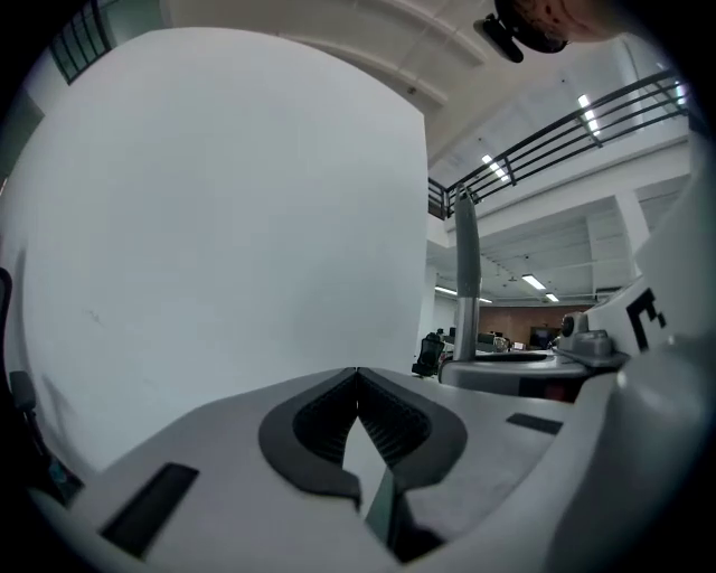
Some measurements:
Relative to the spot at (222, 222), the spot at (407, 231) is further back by 5.9 in.
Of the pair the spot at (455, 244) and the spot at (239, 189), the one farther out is the spot at (455, 244).
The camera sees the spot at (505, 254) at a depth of 114.2 in.
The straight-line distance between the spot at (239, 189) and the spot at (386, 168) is 14.7 in.
